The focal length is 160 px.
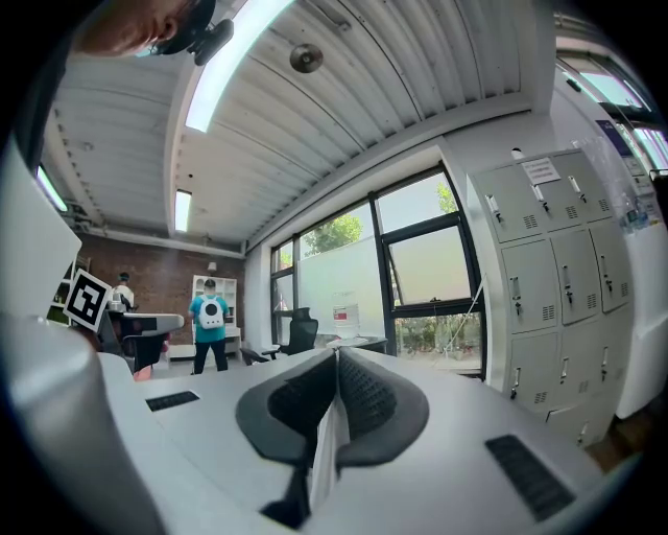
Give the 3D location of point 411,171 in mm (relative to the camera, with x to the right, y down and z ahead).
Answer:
(982, -1244, 1720)

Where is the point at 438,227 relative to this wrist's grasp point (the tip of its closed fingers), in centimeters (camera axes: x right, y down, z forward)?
(115.6, -51.4, 142.7)

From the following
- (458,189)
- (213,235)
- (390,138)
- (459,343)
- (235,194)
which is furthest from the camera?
(213,235)

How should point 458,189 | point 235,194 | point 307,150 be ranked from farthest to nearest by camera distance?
point 235,194
point 307,150
point 458,189

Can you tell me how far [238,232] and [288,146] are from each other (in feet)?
9.136

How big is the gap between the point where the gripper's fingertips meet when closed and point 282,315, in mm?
3688

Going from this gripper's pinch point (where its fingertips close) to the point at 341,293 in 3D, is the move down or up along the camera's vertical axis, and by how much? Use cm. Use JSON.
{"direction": "down", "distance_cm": 19.3}

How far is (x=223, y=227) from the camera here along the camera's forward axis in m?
3.245

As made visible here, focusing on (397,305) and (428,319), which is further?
(397,305)

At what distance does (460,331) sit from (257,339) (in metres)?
4.058

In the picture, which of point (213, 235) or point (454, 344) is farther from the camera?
point (213, 235)

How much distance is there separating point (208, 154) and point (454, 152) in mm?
2860

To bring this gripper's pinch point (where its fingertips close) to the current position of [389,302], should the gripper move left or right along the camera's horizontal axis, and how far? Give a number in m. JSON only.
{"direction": "right", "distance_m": 0.631}

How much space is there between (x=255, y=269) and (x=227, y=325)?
1.768 m

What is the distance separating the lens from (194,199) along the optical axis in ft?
6.980

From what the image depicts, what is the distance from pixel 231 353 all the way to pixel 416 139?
18.448 ft

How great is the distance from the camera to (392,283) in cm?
188.2

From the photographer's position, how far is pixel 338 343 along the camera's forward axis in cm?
146.8

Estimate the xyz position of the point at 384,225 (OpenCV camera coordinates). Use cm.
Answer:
(66.5, -58.6, 202.2)

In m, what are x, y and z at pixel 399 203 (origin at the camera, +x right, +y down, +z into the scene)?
(0.846, -0.866, 1.908)

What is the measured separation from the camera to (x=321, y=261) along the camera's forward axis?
2.766m

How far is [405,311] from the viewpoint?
161.0 centimetres

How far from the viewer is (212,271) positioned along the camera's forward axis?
3652 millimetres

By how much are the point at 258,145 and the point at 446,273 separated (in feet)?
8.742

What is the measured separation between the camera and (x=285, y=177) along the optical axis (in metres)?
2.126

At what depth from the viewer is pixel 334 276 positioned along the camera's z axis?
2.534m

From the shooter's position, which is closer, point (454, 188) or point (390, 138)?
point (454, 188)
